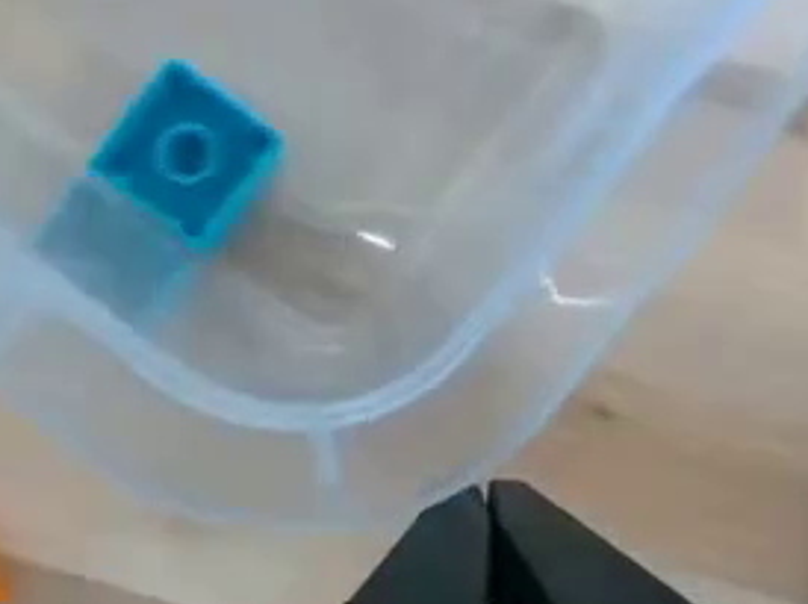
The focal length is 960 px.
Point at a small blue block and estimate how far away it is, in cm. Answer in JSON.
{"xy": [190, 154], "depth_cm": 22.1}
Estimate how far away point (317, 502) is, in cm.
24.2
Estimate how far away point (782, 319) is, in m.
0.251
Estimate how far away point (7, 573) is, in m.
0.237
